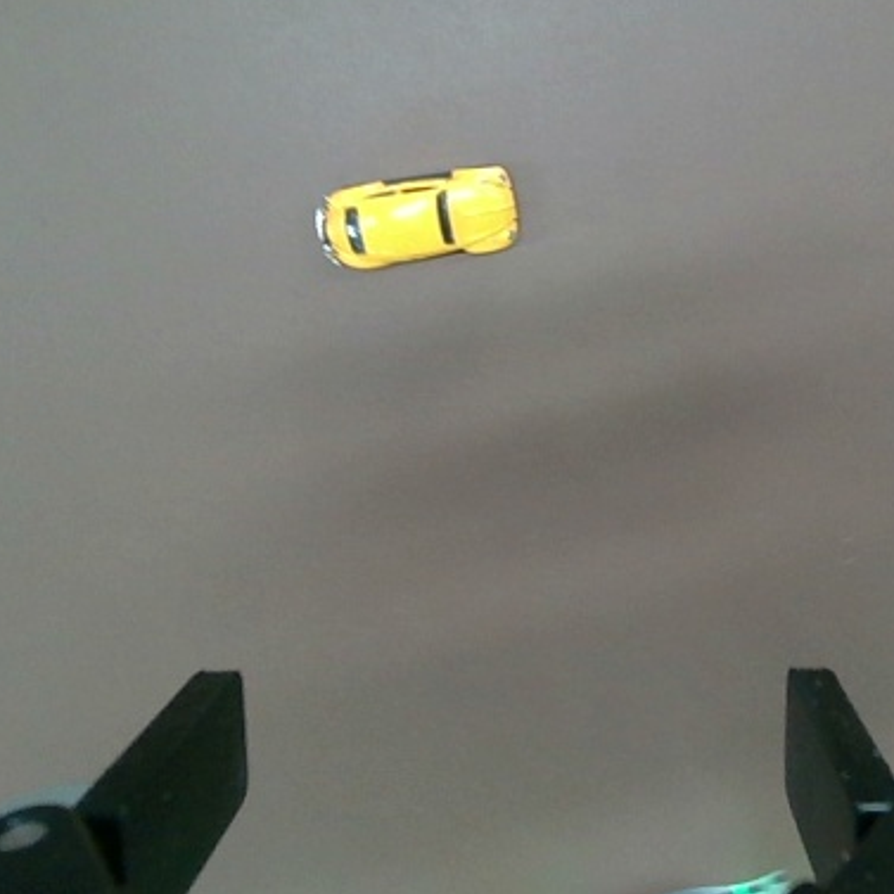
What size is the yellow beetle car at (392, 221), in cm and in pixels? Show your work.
Real size ≈ 11.2 cm
Edges: (319, 232), (516, 205)
Apparent size = √((516 − 319)² + (232 − 205)²) = 199 px
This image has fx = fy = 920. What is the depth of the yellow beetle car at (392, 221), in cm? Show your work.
Distance from the camera = focal length × real size / apparent size = 920 × 11.2 / 199 = 51.8 cm
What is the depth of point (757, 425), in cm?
57.0
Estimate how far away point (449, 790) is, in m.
0.621
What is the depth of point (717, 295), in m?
0.549
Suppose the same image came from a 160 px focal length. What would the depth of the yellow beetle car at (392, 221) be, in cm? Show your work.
Distance from the camera = focal length × real size / apparent size = 160 × 11.2 / 199 = 9.0 cm
